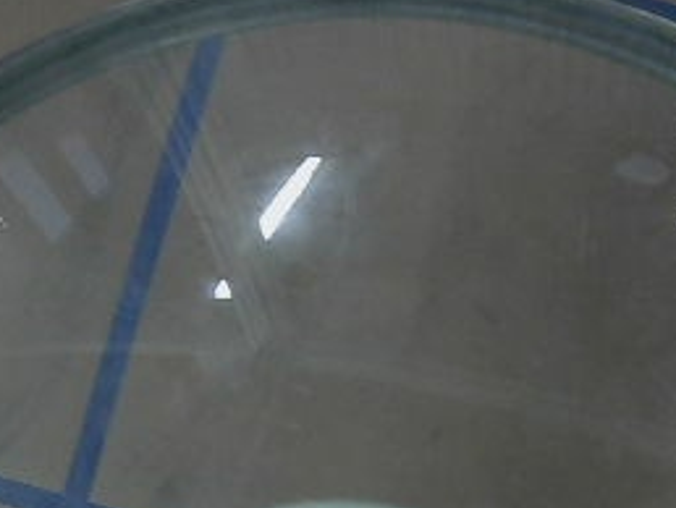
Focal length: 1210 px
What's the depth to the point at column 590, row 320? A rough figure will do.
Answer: The point at column 590, row 320 sits about 0.44 metres away.
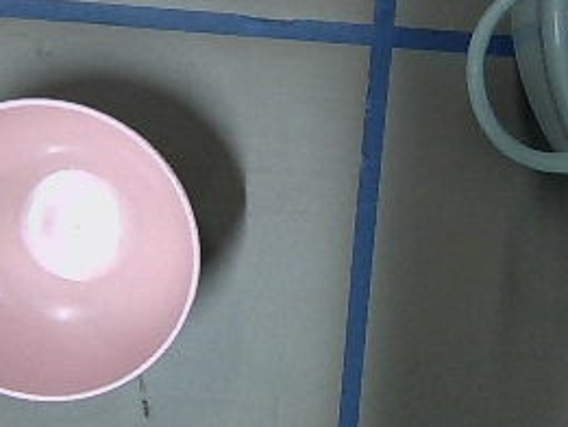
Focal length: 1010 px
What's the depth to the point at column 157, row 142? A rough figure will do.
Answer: The point at column 157, row 142 sits about 0.48 metres away.
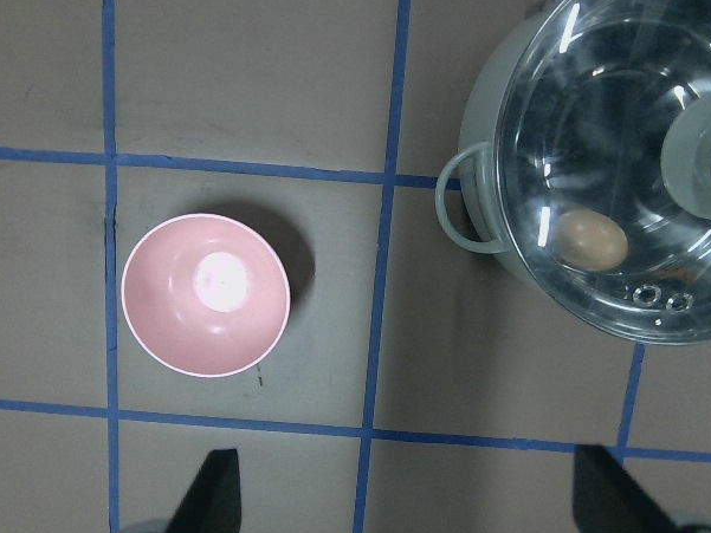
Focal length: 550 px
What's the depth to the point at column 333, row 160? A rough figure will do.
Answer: The point at column 333, row 160 sits about 0.47 metres away.
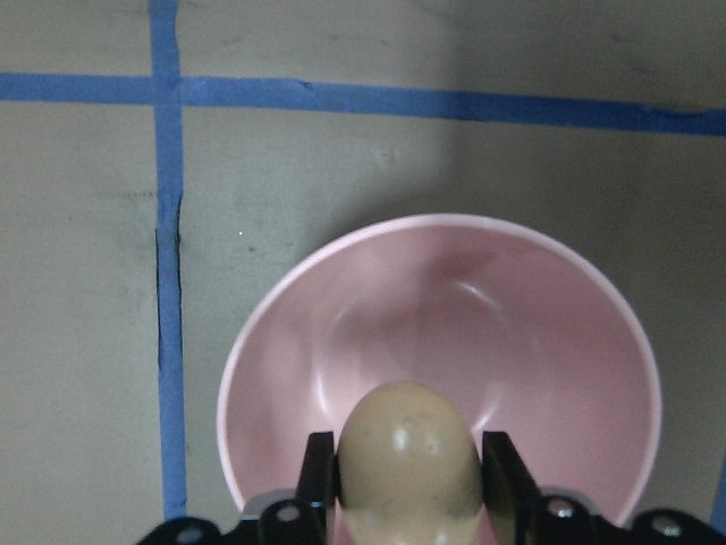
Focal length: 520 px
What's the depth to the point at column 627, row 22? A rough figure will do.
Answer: The point at column 627, row 22 sits about 0.18 metres away.
